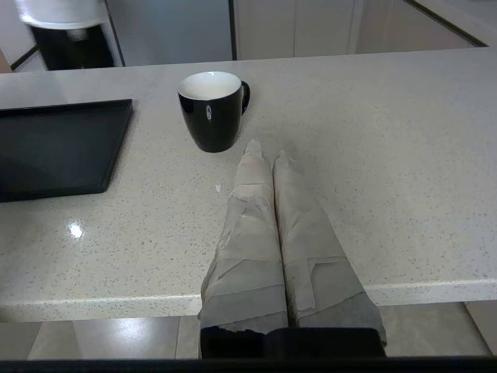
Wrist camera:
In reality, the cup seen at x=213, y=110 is 0.088 metres wide.
